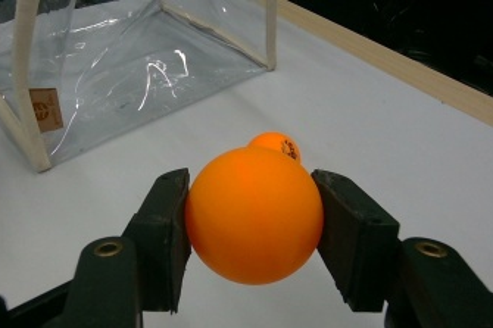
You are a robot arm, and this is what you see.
1. After the wrist spins the camera half a turn around its viewing axis, where would the label tag seen at column 44, row 96 be relative to the orange ball seen at column 274, row 140: left or right?
A) left
B) right
B) right
2. Which way does the label tag seen at column 44, row 96 slide in the picture if it's pulled away from the orange ball seen at column 274, row 140, left or right?
A) right
B) left
B) left
